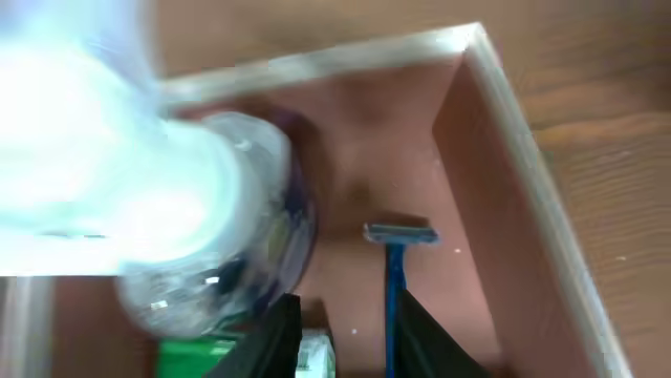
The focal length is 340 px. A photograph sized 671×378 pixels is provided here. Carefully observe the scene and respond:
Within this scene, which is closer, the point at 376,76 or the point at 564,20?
the point at 376,76

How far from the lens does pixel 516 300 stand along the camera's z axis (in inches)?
6.10

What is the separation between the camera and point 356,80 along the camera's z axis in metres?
0.16

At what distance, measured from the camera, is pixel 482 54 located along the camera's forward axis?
14.2 centimetres

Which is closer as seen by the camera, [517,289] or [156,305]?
[156,305]

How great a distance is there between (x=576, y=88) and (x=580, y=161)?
0.181 feet

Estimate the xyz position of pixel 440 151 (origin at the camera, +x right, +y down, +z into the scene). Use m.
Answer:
(0.065, -0.024, 0.217)

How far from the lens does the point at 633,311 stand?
0.19 metres

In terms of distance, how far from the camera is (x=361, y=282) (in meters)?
0.20

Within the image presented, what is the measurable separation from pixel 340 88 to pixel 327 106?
0.02 meters

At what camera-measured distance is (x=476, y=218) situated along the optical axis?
0.18m

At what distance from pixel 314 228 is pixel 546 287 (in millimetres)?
126

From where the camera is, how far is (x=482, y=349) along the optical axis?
0.19m

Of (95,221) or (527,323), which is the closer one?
(95,221)

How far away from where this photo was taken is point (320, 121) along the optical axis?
192 millimetres

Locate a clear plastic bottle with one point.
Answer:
(215, 235)

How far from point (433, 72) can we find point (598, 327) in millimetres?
119

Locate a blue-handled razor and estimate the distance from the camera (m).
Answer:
(398, 233), 0.207 m

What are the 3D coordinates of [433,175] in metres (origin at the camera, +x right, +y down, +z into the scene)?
(0.061, -0.009, 0.218)
